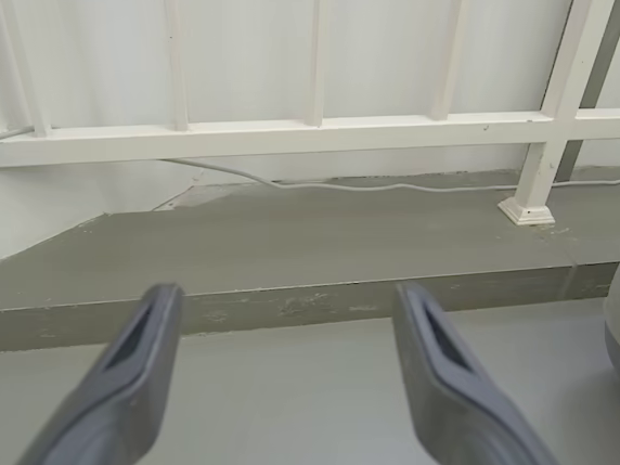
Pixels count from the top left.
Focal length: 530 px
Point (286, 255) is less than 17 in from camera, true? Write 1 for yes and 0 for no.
0
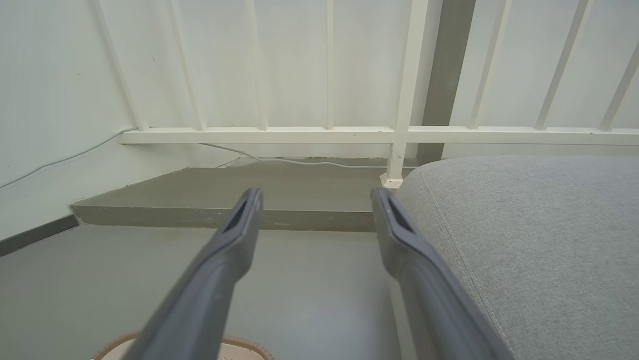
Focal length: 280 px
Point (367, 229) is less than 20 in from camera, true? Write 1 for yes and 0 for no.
0
